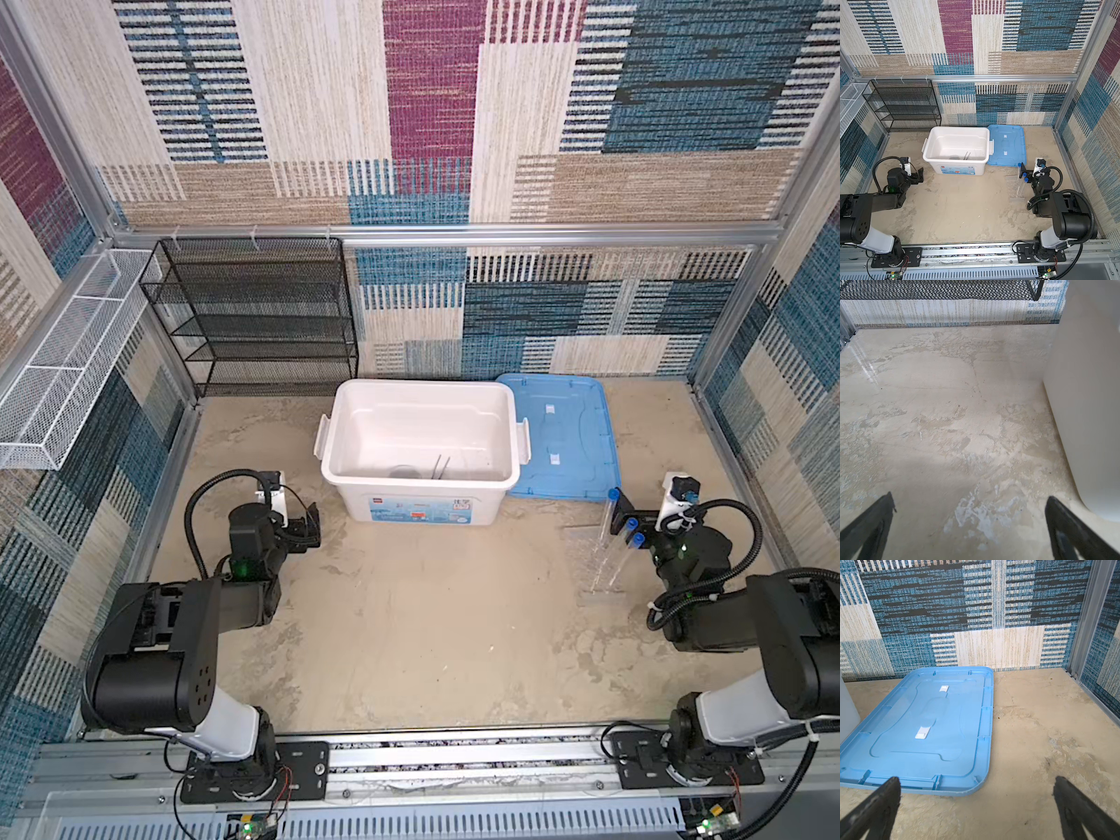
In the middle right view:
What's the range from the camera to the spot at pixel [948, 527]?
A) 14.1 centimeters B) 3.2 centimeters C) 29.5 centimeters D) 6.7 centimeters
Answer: A
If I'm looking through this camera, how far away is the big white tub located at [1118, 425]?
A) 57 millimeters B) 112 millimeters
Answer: B
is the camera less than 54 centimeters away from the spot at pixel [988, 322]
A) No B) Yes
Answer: B
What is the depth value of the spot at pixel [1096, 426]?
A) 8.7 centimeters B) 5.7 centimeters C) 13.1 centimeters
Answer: C
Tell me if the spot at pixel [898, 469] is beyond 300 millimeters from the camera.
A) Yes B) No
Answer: B
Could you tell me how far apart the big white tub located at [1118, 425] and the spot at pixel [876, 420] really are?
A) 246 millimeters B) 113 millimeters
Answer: A
